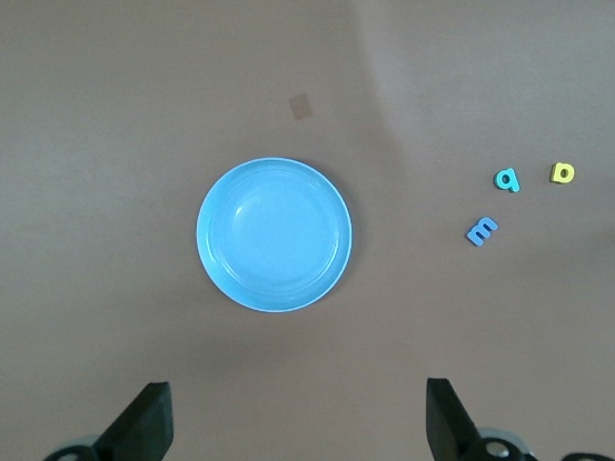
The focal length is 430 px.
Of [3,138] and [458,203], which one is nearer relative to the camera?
[458,203]

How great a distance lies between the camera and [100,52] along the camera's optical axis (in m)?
0.56

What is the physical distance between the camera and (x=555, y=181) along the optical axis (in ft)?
1.75

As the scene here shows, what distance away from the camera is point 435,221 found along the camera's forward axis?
21.86 inches

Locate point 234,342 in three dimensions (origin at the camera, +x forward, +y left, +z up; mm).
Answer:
(596, 100, -154)

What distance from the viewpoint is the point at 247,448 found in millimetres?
614

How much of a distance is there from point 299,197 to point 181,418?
35.5cm

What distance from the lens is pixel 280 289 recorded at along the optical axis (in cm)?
57.2

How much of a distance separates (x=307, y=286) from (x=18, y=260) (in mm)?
399

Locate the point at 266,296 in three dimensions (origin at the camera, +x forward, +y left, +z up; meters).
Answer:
(0.571, 0.053, -0.086)

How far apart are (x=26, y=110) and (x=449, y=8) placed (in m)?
0.56

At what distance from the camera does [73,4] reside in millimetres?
556

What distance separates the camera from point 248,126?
559 mm

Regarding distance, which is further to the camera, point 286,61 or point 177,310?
point 177,310

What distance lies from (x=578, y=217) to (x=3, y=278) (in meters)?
0.78

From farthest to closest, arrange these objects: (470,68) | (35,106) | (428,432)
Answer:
(35,106) > (470,68) > (428,432)

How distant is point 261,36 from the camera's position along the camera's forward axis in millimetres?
543

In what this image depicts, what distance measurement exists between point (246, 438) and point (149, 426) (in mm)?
533

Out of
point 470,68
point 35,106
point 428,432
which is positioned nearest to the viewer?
point 428,432

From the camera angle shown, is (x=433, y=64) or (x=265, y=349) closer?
(x=433, y=64)

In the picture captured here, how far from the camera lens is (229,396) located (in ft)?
1.99

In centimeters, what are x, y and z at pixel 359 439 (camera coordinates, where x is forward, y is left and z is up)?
(60.0, -7.3, -29.2)

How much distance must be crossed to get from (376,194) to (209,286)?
254 mm
